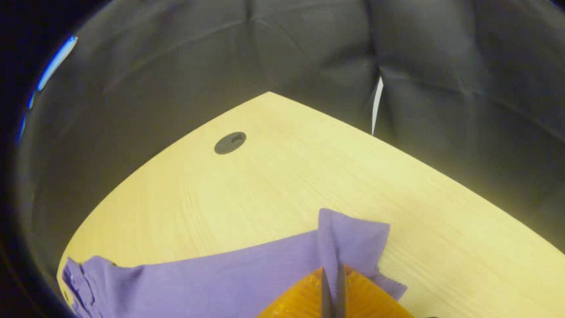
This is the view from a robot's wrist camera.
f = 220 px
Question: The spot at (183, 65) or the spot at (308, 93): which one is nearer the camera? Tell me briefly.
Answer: The spot at (183, 65).

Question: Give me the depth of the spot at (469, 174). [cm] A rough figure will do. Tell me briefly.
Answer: 35 cm.

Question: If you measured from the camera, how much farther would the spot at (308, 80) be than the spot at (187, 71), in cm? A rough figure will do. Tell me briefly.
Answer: By about 11 cm.

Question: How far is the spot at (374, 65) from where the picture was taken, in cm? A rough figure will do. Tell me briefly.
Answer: Roughly 47 cm.

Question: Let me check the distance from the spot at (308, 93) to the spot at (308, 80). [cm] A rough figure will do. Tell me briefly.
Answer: ~4 cm

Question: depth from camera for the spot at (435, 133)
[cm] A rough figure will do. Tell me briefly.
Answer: About 40 cm.

